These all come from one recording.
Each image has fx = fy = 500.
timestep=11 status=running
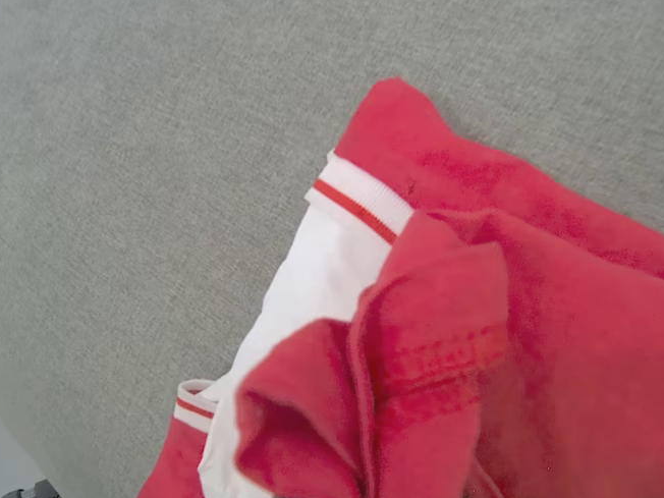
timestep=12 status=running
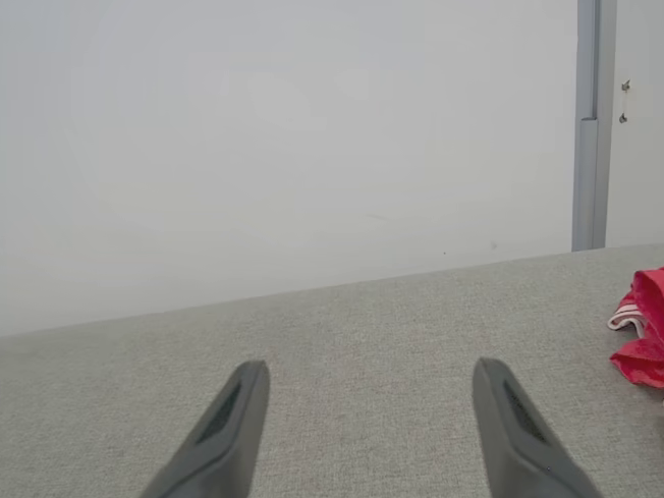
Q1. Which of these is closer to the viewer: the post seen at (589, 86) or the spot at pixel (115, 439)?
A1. spot at pixel (115, 439)

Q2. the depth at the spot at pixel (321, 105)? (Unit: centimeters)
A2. 61.2

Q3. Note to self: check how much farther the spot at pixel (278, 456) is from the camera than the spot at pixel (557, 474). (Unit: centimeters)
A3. 20.3

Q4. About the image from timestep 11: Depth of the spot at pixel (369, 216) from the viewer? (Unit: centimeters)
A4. 15.4

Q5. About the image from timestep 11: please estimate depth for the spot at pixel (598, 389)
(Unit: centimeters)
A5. 12.2

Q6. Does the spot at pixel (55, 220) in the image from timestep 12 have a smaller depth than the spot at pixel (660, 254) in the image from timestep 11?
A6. no

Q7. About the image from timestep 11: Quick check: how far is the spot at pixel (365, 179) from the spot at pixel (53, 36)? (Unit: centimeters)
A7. 26.9

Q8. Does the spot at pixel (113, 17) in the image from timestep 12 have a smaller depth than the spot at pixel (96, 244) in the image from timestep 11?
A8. no

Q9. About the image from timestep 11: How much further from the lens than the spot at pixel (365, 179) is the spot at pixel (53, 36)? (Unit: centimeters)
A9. 16.5

